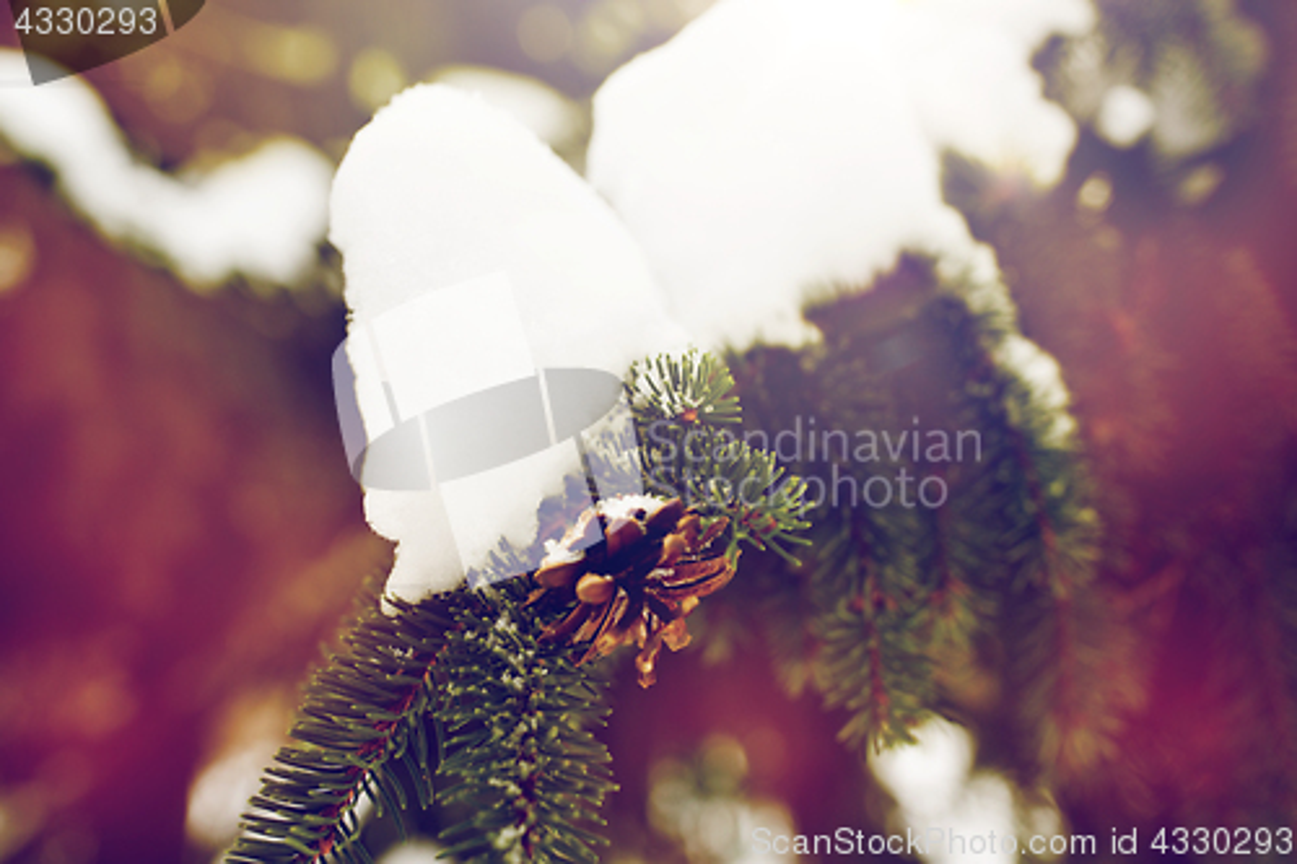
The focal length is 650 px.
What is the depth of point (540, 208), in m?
0.176
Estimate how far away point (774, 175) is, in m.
0.215
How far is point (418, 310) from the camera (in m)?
0.158
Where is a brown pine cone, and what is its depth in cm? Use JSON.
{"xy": [631, 577], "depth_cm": 14.6}
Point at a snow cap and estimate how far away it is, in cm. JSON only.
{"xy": [475, 325], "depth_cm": 16.0}
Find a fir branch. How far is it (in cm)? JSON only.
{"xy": [351, 740], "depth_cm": 14.6}
